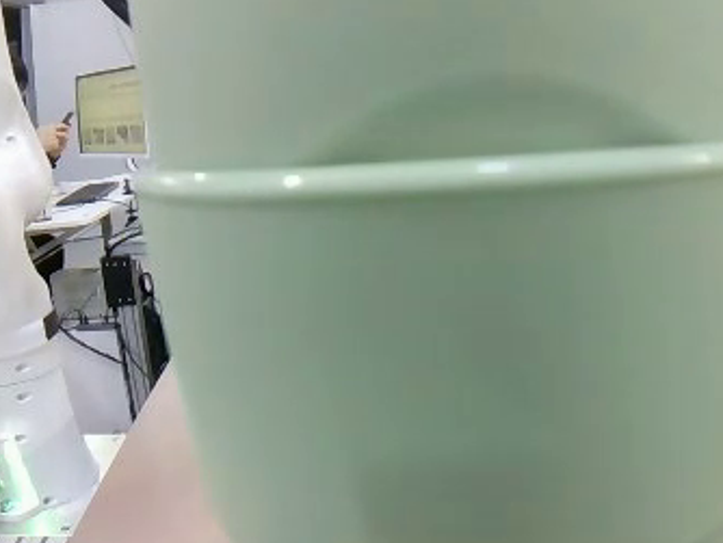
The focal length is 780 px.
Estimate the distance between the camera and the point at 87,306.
Measured from the camera, the point at 87,306 is 104.0 inches away.
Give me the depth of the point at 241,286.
The picture puts the point at 241,286 at a depth of 2.6 inches.
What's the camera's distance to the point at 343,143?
From where the picture was taken, the point at 343,143 is about 2.3 inches away.
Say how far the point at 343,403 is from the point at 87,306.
The direct distance between the point at 343,403 and the point at 87,306 works out to 108.5 inches.
